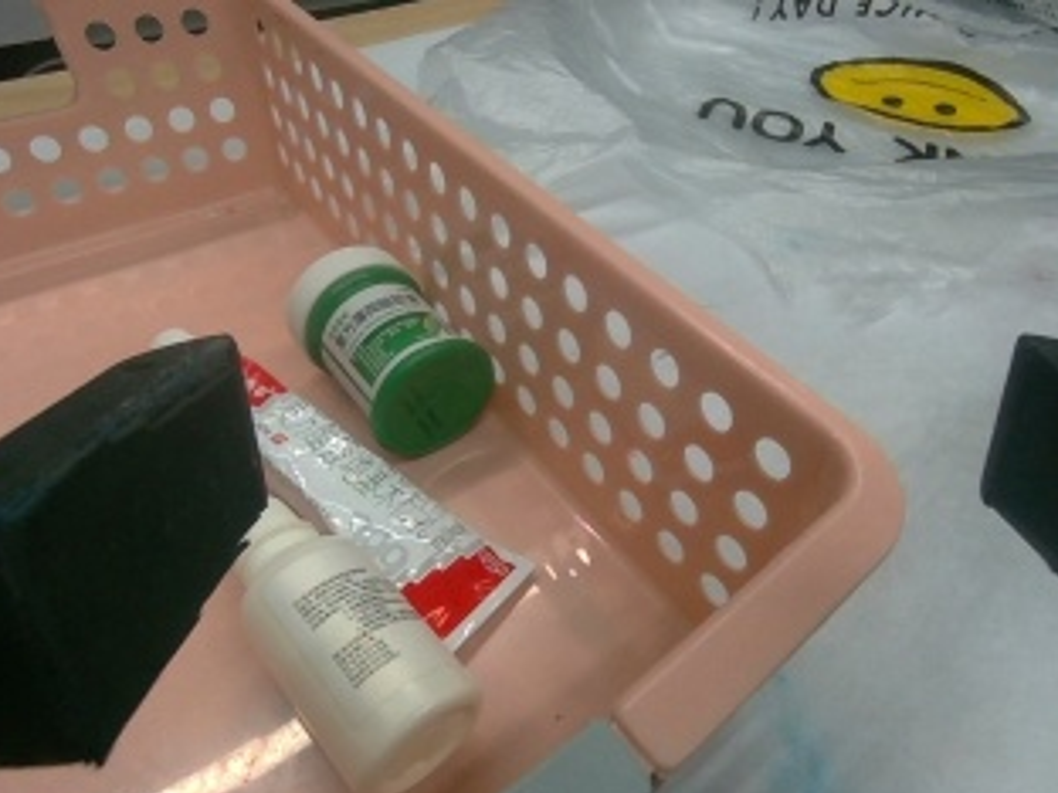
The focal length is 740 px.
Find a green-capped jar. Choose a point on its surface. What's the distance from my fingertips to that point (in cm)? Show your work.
Where the fingertips would meet: pixel (619, 375), depth ≈ 10.8 cm
Green-capped jar: pixel (395, 350), depth ≈ 19.8 cm
Ahead = object depth - fingertip depth = 19.8 - 10.8 = 9.0 cm
Right of the fingertips ≈ -5.6 cm
Down from the fingertips ≈ -1.1 cm
Total distance = sqrt(ahead^2 + right^2 + down^2) = sqrt(9.0^2 + (-5.6)^2 + (-1.1)^2) = 10.7 cm
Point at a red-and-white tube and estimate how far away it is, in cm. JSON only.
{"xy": [381, 510], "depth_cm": 19.2}
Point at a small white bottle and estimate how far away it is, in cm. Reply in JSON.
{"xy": [350, 655], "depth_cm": 14.8}
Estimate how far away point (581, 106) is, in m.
0.370
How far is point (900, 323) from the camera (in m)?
0.278
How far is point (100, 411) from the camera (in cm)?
6.5
